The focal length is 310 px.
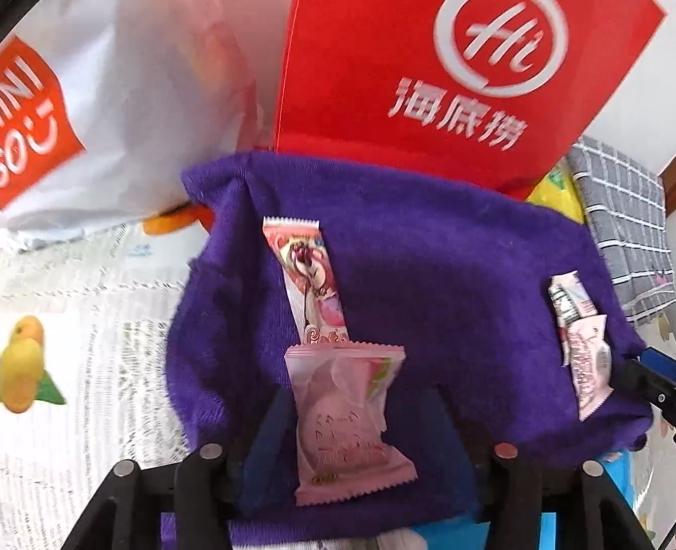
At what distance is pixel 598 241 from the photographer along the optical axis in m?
0.234

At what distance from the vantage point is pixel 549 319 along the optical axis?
0.208m

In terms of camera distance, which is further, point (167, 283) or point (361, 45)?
point (167, 283)

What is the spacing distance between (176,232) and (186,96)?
88mm

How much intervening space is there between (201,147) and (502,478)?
0.209m

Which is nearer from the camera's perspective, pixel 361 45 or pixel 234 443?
pixel 234 443

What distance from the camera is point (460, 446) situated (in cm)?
7.1

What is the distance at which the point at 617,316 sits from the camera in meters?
0.198

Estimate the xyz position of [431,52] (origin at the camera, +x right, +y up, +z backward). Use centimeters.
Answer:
(4.8, 12.4, -13.3)

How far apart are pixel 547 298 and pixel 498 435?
13.1 cm

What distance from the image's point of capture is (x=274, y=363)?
152mm

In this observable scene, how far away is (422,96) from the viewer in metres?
0.160

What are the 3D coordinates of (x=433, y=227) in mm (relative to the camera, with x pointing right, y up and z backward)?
(71, 37, -225)

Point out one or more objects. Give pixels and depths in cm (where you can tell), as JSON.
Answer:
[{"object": "white plastic bag", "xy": [109, 85]}, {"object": "purple towel", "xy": [440, 273], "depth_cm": 20.6}, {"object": "pink peach packet", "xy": [349, 423], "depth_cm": 11.8}, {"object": "red paper bag", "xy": [414, 60], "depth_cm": 13.9}, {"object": "pink bear packet", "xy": [308, 277], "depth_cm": 15.7}]

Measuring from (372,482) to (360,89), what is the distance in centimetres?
20.0

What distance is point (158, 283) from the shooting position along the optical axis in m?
0.163

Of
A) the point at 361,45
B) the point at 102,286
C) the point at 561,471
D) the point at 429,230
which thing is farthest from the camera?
the point at 429,230

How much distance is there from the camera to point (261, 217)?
18.3cm
